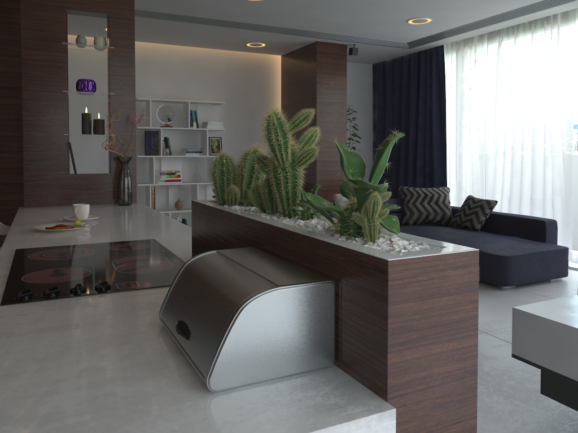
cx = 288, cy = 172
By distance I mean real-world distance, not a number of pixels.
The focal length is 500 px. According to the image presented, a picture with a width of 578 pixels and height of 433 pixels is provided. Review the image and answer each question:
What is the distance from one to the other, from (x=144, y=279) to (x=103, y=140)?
5.33 meters

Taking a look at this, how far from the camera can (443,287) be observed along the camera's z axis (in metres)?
0.75

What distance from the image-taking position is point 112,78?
3.53 meters

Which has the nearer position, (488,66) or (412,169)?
(488,66)

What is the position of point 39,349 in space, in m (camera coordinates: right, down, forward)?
(-0.45, 0.32, 0.90)

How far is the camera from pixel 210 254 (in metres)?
1.05

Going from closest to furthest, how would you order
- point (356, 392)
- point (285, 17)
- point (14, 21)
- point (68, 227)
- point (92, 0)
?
1. point (356, 392)
2. point (68, 227)
3. point (92, 0)
4. point (14, 21)
5. point (285, 17)

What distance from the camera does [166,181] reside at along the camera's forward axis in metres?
6.41

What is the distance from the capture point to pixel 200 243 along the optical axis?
154cm

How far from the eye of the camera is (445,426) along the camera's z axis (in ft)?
2.49

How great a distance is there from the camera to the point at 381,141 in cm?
781

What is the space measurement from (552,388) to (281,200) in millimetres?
1601

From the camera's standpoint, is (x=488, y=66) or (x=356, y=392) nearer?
(x=356, y=392)

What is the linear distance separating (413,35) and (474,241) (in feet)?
8.85

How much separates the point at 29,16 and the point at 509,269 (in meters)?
4.04

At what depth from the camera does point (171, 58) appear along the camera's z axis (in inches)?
262

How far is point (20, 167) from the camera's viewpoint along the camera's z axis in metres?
4.39

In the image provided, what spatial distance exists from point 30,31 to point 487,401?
3.43m

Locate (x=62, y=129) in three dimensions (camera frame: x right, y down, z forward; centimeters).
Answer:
(-154, -29, 340)

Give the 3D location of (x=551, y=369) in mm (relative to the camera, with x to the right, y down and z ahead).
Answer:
(969, 727, 1838)

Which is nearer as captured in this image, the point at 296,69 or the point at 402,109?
the point at 296,69

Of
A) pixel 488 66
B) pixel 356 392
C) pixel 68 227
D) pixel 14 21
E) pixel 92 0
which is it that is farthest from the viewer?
pixel 488 66

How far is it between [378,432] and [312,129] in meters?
0.70
